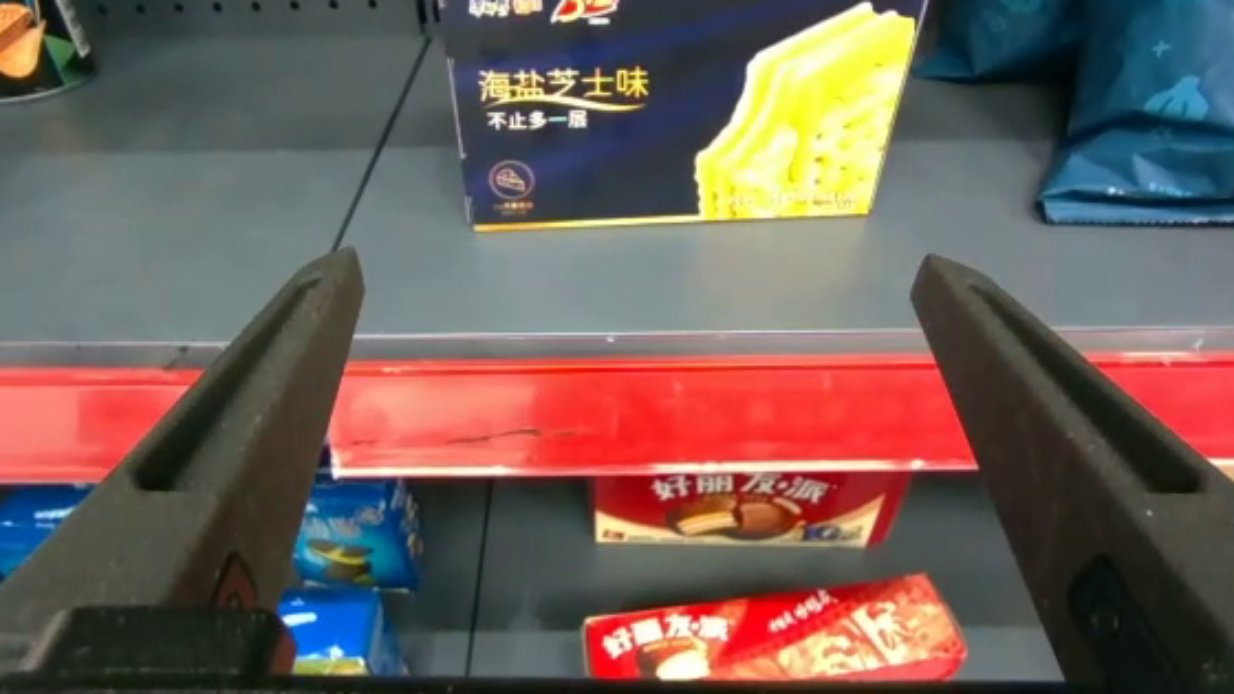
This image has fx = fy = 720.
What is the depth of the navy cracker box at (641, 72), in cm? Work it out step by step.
True span ≈ 17.1 cm
Edge pixels: (449, 79), (908, 64)
Span in pixels = √((908 - 449)² + (79 - 64)²) = 459 px
Depth = focal length × true span / span in pixels = 720 × 17.1 / 459 = 26.8 cm
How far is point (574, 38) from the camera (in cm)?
25.9
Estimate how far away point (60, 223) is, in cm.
30.0
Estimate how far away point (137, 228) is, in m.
0.30
